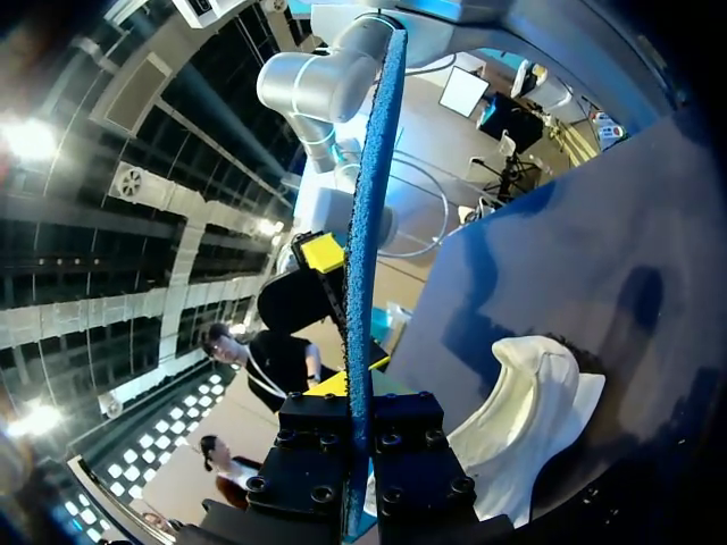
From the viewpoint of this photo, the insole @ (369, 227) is 0.07 metres away.
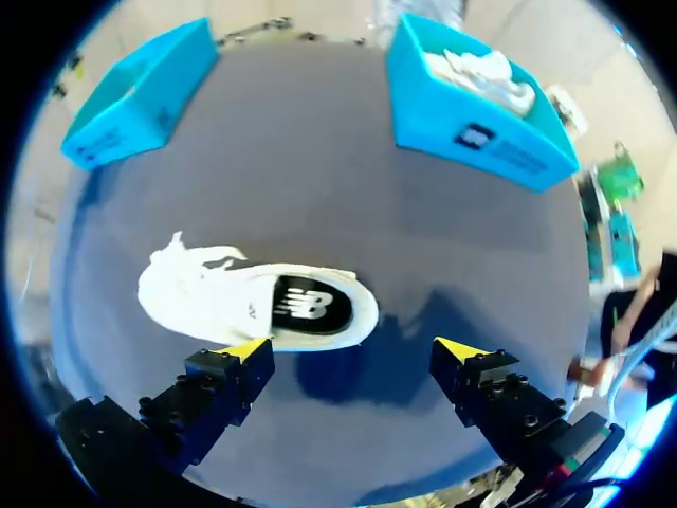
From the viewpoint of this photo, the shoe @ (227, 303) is 0.17 metres away.
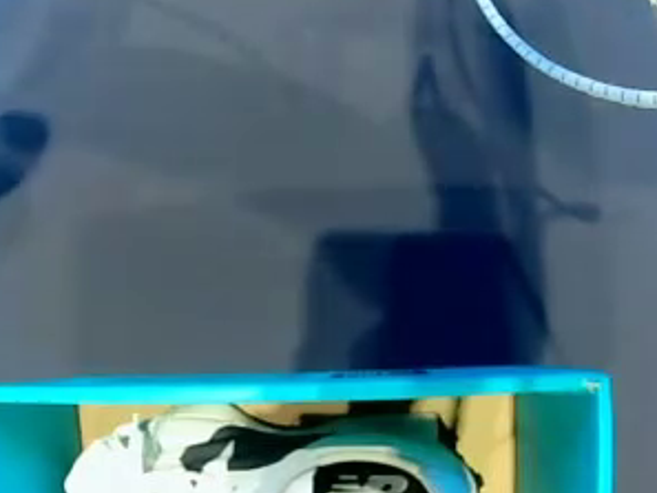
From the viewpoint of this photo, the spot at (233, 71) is 0.41 metres away.
